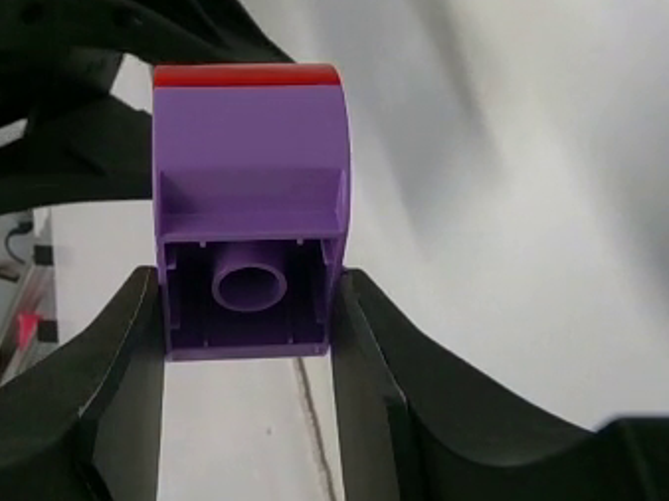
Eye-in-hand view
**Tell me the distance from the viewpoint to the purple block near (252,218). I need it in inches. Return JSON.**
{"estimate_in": 5.0}

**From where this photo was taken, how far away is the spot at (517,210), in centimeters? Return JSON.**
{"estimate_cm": 32.5}

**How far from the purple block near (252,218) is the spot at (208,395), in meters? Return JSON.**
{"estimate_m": 0.452}

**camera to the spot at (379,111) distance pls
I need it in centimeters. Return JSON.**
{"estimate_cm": 40.9}

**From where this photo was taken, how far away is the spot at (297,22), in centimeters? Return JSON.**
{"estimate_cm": 48.9}

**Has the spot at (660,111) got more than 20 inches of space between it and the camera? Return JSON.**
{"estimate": false}

